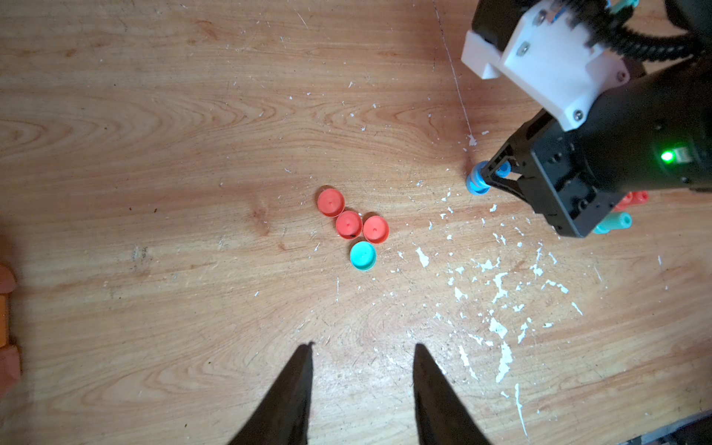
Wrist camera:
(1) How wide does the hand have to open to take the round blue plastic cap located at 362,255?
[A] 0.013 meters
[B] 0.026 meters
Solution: B
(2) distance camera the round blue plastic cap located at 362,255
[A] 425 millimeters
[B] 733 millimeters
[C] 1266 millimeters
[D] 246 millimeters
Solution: D
